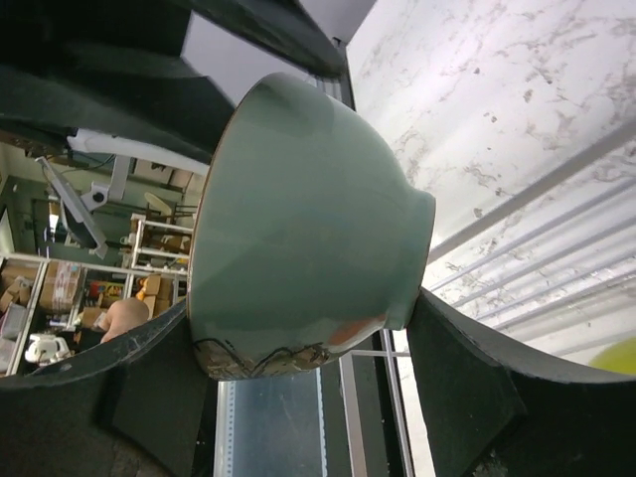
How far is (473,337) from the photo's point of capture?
0.093 m

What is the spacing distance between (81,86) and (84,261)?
432.5cm

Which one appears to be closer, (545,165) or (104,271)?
(545,165)

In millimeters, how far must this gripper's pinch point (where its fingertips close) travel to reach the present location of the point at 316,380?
412

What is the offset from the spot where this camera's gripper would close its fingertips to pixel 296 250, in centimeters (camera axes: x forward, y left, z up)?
(-4.2, 0.3, 1.8)

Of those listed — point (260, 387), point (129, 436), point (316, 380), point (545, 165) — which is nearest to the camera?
point (129, 436)

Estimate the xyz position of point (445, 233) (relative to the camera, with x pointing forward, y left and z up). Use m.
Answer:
(0.375, -0.125, 0.006)

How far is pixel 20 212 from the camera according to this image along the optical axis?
386.4cm

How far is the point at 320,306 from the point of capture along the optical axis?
113 millimetres

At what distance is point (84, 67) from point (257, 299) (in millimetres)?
91

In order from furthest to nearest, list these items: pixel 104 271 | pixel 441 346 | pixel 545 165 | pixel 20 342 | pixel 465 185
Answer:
pixel 104 271
pixel 20 342
pixel 465 185
pixel 545 165
pixel 441 346

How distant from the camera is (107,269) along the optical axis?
11.800 ft

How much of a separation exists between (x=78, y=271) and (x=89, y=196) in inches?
125.26

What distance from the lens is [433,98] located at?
0.428 meters

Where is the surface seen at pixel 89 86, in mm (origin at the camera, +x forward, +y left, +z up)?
(116, 68, 46)

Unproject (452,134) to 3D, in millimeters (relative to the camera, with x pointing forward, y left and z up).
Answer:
(392, -138, 106)

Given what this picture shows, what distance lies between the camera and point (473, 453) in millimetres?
86

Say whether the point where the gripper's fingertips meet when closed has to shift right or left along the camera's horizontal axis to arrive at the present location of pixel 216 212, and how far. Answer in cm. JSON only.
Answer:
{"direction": "left", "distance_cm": 2.4}

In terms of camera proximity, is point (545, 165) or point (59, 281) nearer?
point (545, 165)

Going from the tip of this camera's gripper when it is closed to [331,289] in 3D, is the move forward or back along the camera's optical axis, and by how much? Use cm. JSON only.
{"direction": "back", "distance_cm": 3.6}

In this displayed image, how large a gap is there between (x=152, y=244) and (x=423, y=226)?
4510 millimetres

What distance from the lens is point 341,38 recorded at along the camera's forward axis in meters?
0.709

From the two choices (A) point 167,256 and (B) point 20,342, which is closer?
(B) point 20,342

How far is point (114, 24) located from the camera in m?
0.136

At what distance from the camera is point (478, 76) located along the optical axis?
376 mm

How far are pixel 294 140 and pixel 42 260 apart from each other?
13.734ft

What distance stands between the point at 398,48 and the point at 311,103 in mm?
453
